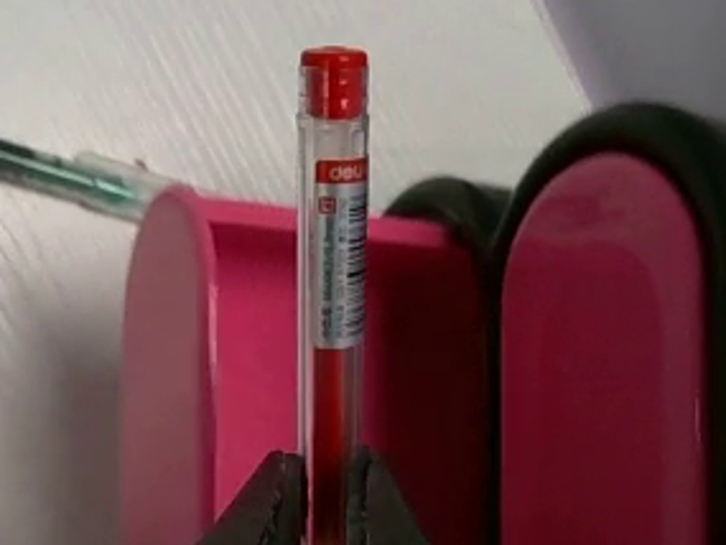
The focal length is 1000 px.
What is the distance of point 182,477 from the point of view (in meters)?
0.18

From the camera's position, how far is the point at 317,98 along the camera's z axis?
0.421 ft

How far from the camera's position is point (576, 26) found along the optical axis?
1.271ft

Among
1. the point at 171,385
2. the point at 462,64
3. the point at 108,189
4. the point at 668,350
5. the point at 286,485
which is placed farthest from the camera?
the point at 462,64

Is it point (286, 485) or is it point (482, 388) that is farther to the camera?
point (482, 388)

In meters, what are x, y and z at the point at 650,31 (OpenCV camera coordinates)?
(0.103, -0.086, 0.365)

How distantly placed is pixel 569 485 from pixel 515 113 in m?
0.22

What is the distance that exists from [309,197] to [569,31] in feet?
0.92

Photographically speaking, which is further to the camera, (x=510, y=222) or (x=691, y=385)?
(x=510, y=222)

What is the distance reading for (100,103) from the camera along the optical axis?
0.964 feet

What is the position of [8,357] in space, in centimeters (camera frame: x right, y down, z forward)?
(-9.6, 2.3, 27.1)

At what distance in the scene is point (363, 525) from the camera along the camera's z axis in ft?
0.37

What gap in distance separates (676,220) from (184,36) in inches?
7.66

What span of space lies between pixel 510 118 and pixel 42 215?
17.3cm

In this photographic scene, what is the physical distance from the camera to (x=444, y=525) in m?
0.21

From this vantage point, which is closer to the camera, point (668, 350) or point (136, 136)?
point (668, 350)

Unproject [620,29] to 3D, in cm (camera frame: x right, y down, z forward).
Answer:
(9.5, -8.9, 37.5)

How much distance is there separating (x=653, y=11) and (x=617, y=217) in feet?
0.71

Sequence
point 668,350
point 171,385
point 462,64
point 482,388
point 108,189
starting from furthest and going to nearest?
point 462,64 > point 108,189 > point 482,388 > point 171,385 > point 668,350

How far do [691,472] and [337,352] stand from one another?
56mm

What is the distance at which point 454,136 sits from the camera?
0.35m

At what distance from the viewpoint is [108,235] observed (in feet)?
0.95

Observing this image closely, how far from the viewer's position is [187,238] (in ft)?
0.61
